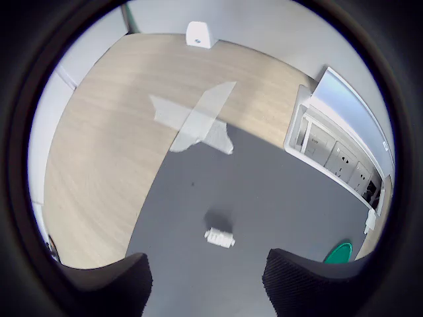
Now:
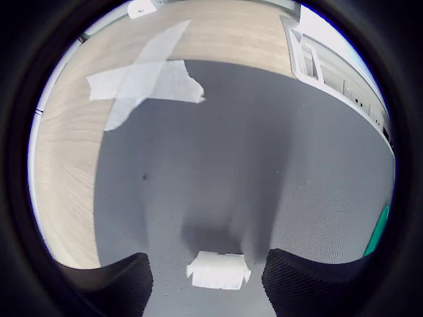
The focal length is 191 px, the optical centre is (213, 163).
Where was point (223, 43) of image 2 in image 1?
[250, 115]
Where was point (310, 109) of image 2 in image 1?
[285, 169]
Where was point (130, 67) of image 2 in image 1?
[190, 110]
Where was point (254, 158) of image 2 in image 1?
[248, 188]
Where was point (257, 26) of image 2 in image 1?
[276, 102]
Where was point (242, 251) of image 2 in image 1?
[232, 232]
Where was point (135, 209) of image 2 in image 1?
[181, 199]
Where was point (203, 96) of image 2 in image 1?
[232, 151]
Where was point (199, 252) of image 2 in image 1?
[211, 227]
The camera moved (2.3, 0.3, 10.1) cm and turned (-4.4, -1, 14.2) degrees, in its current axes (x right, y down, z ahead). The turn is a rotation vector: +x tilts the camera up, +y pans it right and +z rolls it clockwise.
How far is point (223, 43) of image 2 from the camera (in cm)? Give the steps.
In image 1: (250, 115)
Lens distortion: too large to triangulate
Depth ≈ 10.0 cm
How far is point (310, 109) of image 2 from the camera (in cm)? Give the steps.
In image 1: (285, 169)
Lens distortion: too large to triangulate
Depth ≈ 9.1 cm
